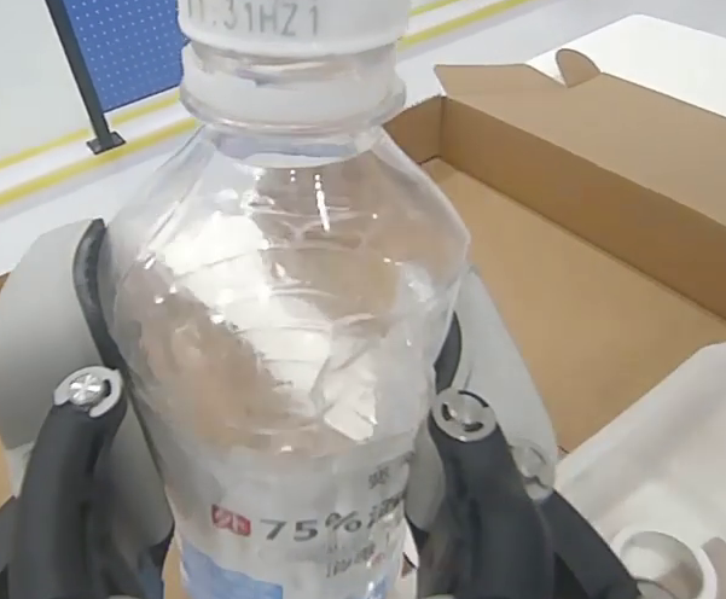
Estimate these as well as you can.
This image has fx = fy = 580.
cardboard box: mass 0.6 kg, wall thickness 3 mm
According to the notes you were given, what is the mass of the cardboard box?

The cardboard box has a mass of 0.6 kg.

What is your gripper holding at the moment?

A clear plastic bottle

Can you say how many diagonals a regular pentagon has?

A regular pentagon has five diagonals.

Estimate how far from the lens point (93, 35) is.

The camera is 203.6 cm from point (93, 35).

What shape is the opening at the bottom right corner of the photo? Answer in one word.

Round

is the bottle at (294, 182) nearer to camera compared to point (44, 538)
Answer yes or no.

No.

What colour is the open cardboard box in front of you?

The cardboard box is brown.

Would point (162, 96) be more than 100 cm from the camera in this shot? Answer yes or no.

Yes.

